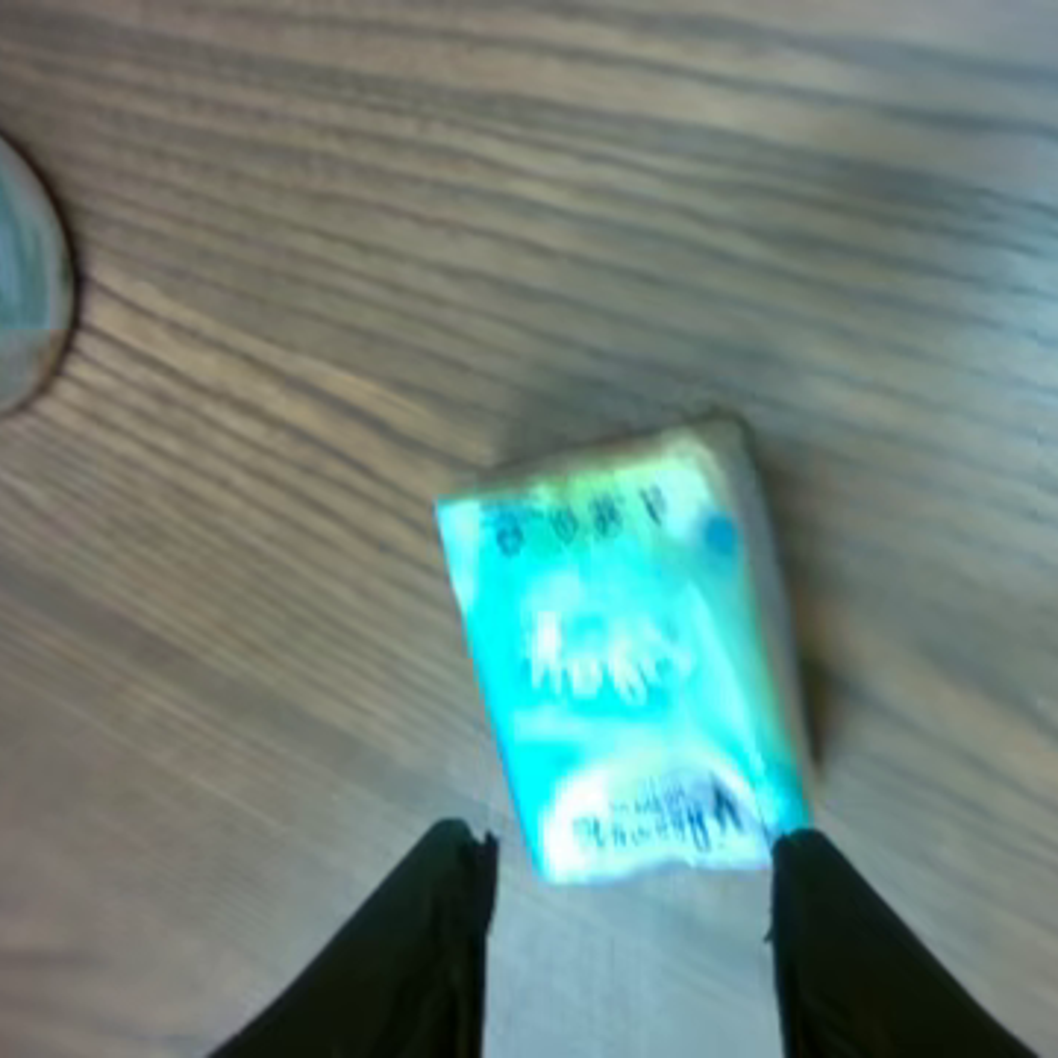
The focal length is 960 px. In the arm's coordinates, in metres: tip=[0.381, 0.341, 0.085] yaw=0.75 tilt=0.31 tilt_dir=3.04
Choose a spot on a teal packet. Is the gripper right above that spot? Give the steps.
Teal packet: at (612, 562)
Spot straight below the gripper: (730, 673)
Error right in the image ≈ -0.019 m
Error up in the image ≈ 0.018 m
Image right, in the arm's axes = (cos(yaw), sin(yaw)) = (cos(0.75), sin(0.75)) = (0.732, 0.682)
Image up, in the arm's axes = (-sin(yaw), cos(yaw)) = (-0.682, 0.732)
Move = error right · image right + error up · image up = -0.019 · (0.732, 0.682) + 0.018 · (-0.682, 0.732) = (-0.026, 0.000) m
Goal = tip + move = (0.381, 0.341) + (-0.026, 0.000) = (0.355, 0.341) m
Length of the move = √((-0.026)² + 0.000²) = 0.026 m
Lined up (within 0.02 m)? 0.026 ≥ 0.02, so no
